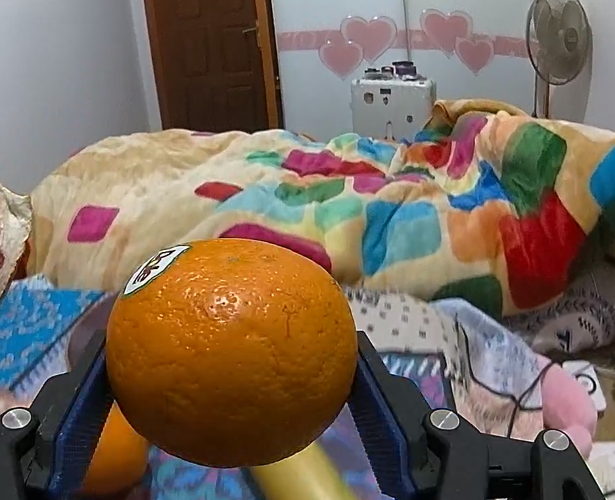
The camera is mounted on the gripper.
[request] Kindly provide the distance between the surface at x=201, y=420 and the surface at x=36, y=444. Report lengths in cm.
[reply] 3.5 cm
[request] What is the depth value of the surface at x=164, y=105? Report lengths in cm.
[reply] 266.9 cm
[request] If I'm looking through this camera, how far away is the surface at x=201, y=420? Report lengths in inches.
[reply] 3.1 in
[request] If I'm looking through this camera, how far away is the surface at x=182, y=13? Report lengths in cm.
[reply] 235.2 cm
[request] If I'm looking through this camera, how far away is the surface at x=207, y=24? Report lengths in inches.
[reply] 93.7 in
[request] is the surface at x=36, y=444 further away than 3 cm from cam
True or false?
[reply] True
